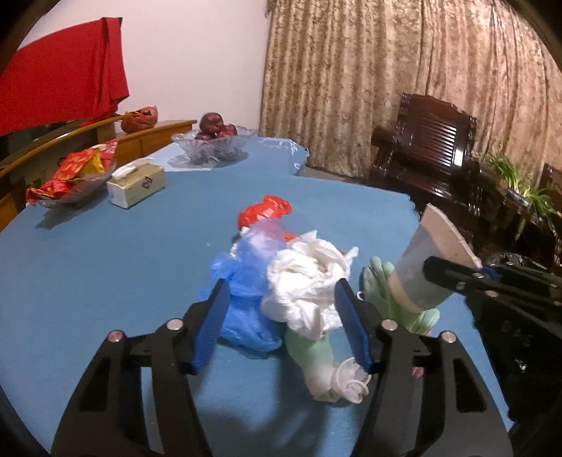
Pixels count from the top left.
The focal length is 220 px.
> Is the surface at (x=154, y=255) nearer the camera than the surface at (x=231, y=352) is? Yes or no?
No
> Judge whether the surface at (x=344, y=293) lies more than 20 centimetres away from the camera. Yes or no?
No
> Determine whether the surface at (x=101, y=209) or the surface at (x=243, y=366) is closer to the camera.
The surface at (x=243, y=366)
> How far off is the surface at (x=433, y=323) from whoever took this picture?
Around 15.4 centimetres
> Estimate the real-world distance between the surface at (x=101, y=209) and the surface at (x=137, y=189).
Around 11.4 centimetres
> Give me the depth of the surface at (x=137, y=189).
Around 36.3 centimetres
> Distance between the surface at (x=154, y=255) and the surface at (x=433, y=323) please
Around 33.9 centimetres
